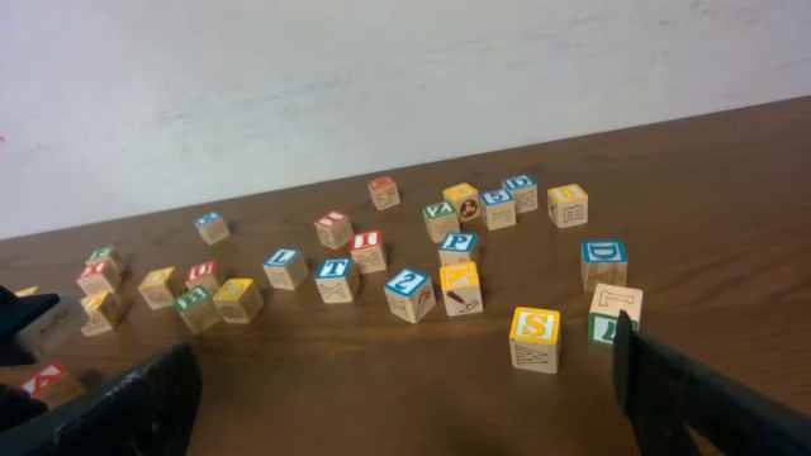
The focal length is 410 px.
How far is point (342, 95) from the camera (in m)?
0.58
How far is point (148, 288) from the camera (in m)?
0.43
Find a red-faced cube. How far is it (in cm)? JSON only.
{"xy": [368, 251], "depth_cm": 40.1}
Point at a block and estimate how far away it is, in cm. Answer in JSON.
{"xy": [536, 322], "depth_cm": 27.4}
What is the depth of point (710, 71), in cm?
53.3
